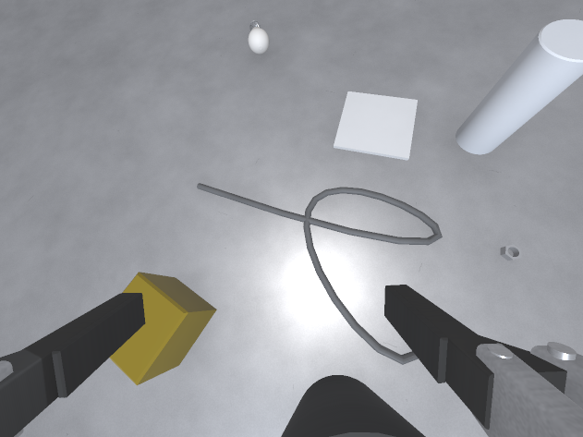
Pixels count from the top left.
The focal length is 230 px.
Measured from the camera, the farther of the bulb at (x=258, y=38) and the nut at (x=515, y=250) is the bulb.
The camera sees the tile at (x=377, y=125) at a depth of 20.7 centimeters.
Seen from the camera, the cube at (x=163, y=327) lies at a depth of 12.9 centimeters.
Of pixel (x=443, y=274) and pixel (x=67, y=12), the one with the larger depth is pixel (x=67, y=12).
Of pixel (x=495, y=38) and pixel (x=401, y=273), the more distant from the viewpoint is pixel (x=495, y=38).
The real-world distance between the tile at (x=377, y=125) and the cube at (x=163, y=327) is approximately 22.2 centimeters.
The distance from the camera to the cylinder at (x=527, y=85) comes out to 13.5 centimeters.
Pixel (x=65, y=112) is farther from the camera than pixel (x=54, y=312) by 7.6 centimeters.
